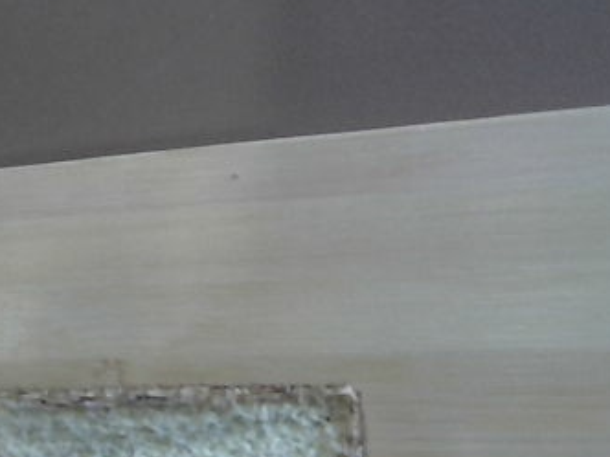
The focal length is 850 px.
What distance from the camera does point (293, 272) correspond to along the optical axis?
21.5 cm

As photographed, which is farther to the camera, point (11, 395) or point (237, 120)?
point (237, 120)

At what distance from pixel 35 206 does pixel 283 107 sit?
75 mm

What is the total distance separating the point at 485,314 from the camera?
205 mm

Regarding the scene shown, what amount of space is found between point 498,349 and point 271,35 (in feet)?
0.334

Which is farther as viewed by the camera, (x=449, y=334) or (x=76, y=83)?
(x=76, y=83)

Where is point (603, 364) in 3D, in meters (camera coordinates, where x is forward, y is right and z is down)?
(0.200, 0.065, 0.030)

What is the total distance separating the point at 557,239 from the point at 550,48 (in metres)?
0.050

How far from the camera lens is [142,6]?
0.796ft

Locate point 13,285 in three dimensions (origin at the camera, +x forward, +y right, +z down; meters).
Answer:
(0.230, -0.081, 0.016)

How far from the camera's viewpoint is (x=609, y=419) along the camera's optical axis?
198 mm

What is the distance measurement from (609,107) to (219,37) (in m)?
0.102

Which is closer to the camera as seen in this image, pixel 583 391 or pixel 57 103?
pixel 583 391

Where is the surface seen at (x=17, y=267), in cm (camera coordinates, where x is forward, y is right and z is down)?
(23.1, -8.0, 1.1)

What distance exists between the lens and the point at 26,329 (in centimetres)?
22.8

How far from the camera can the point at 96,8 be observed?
246mm

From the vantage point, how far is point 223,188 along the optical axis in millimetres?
222

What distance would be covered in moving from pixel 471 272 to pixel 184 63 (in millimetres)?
98

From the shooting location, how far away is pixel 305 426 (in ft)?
0.664

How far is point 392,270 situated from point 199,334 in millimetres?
52

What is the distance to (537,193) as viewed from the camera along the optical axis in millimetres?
206
